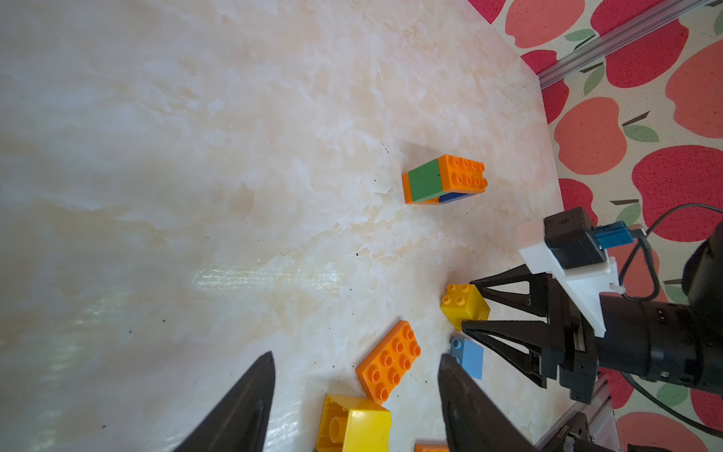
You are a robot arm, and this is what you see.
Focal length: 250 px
1. Taking image rows numbered from the top, is the row of the green lego brick at (425,181) minus the row of the yellow brick at (463,305) positive or negative? Answer in JSON.
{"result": "negative"}
2. If you cropped rows off the bottom of the photo one at a time, which of the green lego brick at (425,181) or the yellow brick at (463,305) would disappear first? Answer in JSON.
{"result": "the yellow brick"}
